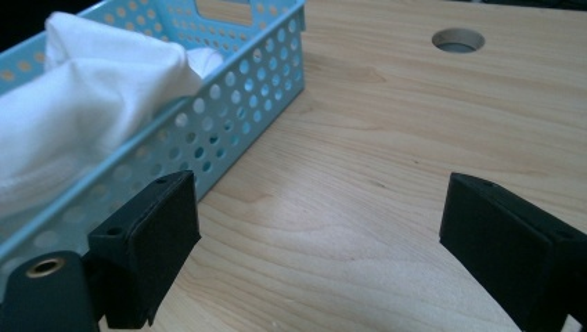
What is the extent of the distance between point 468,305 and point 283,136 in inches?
6.92

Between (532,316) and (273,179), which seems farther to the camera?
(273,179)

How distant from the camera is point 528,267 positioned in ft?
0.215

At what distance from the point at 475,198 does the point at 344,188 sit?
140 millimetres

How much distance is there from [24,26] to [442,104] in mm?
1149

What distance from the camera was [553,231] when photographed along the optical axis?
0.203ft

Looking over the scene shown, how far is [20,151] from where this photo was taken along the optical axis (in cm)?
12.3

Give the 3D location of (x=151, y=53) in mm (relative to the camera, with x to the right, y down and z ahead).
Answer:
(-76, -61, 161)

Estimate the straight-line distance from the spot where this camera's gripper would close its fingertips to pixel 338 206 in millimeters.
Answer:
103

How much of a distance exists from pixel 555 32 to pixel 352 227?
295 mm

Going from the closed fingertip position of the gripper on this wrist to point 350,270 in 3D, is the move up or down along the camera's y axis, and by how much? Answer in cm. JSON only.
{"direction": "down", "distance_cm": 5.7}

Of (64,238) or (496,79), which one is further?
(496,79)

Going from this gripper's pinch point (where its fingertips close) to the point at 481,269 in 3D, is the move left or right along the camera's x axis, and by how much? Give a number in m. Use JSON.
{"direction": "right", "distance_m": 0.041}

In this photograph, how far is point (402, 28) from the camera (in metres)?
0.340

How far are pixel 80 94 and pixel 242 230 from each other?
12.3cm

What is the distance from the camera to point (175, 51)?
15.8 centimetres

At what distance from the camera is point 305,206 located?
0.704ft

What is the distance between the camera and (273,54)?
0.753 feet

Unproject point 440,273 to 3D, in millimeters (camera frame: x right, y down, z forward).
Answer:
(86, 62, 174)

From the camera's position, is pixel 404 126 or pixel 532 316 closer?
pixel 532 316

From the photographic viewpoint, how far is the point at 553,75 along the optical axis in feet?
0.849

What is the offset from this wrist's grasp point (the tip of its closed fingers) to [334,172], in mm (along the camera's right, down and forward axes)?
(23, -2, 117)

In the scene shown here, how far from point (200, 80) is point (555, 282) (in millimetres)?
172

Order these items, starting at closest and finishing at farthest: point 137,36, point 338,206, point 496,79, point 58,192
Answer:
1. point 58,192
2. point 137,36
3. point 338,206
4. point 496,79

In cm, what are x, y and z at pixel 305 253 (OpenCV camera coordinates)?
(0.8, 5.7, 19.3)

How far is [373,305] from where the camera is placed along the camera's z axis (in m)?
0.169

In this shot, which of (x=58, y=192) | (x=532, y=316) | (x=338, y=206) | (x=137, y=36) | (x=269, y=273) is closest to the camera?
(x=532, y=316)
